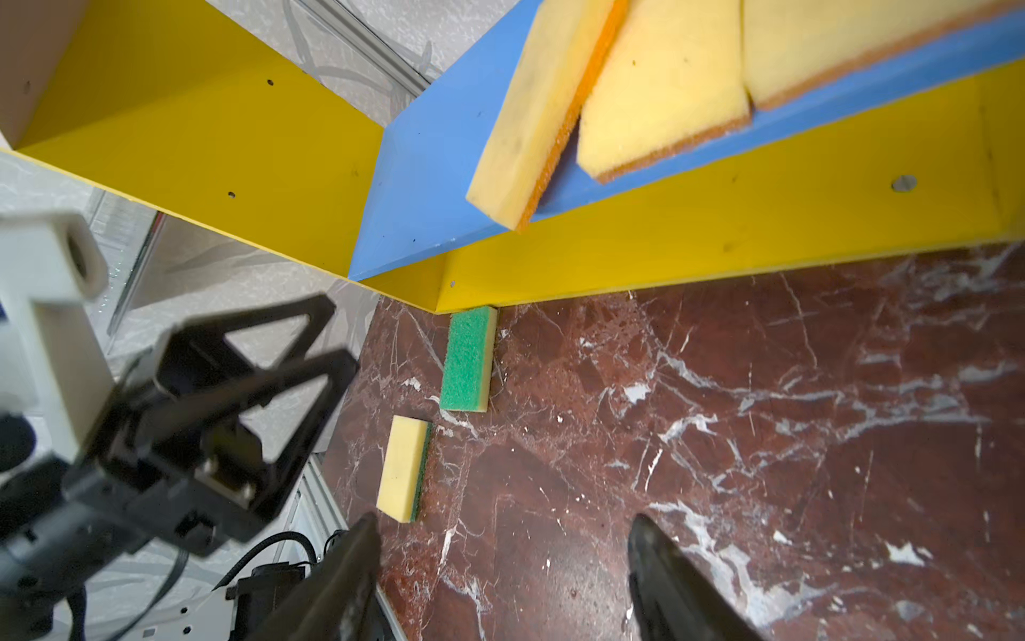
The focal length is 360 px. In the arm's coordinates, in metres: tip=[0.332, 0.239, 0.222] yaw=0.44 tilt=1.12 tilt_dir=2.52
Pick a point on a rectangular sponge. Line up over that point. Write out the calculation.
Rectangular sponge: pixel (411, 432)
Spot straight below the gripper: (733, 512)
Gap right in the picture ≈ -0.352 m
Gap up in the picture ≈ 0.086 m
Picture right, in the arm's axes = (cos(yaw), sin(yaw)) = (cos(0.44), sin(0.44)) = (0.905, 0.426)
Picture up, in the arm's axes = (-sin(yaw), cos(yaw)) = (-0.426, 0.905)
Move = gap right × picture right + gap up × picture up = -0.352 × (0.905, 0.426) + 0.086 × (-0.426, 0.905) = (-0.355, -0.072) m
New position = tip + move = (0.332, 0.239) + (-0.355, -0.072) = (-0.023, 0.167) m
Length of the move = √((-0.355)² + (-0.072)²) = 0.362 m
Lined up to begin with (within 0.02 m)? 0.362 ≥ 0.02, so no
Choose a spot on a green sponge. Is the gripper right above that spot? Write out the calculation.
Green sponge: pixel (471, 330)
Spot straight below the gripper: (733, 512)
Gap right in the picture ≈ -0.234 m
Gap up in the picture ≈ 0.186 m
Picture right, in the arm's axes = (cos(yaw), sin(yaw)) = (cos(0.44), sin(0.44)) = (0.905, 0.426)
Picture up, in the arm's axes = (-sin(yaw), cos(yaw)) = (-0.426, 0.905)
Move = gap right × picture right + gap up × picture up = -0.234 × (0.905, 0.426) + 0.186 × (-0.426, 0.905) = (-0.291, 0.069) m
New position = tip + move = (0.332, 0.239) + (-0.291, 0.069) = (0.041, 0.308) m
Length of the move = √((-0.291)² + 0.069²) = 0.299 m
Lined up (within 0.02 m)? 0.299 ≥ 0.02, so no
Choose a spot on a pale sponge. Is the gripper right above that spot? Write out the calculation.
Pale sponge: pixel (667, 99)
Spot straight below the gripper: (733, 512)
Gap right in the picture ≈ 0.056 m (as if seen from straight overhead; perspective puts the point's pixel left of the landing spot)
Gap up in the picture ≈ 0.149 m
Picture right, in the arm's axes = (cos(yaw), sin(yaw)) = (cos(0.44), sin(0.44)) = (0.905, 0.426)
Picture up, in the arm's axes = (-sin(yaw), cos(yaw)) = (-0.426, 0.905)
Move = gap right × picture right + gap up × picture up = 0.056 × (0.905, 0.426) + 0.149 × (-0.426, 0.905) = (-0.013, 0.159) m
New position = tip + move = (0.332, 0.239) + (-0.013, 0.159) = (0.319, 0.398) m
Length of the move = √((-0.013)² + 0.159²) = 0.160 m
Lined up (within 0.02 m)? 0.160 ≥ 0.02, so no
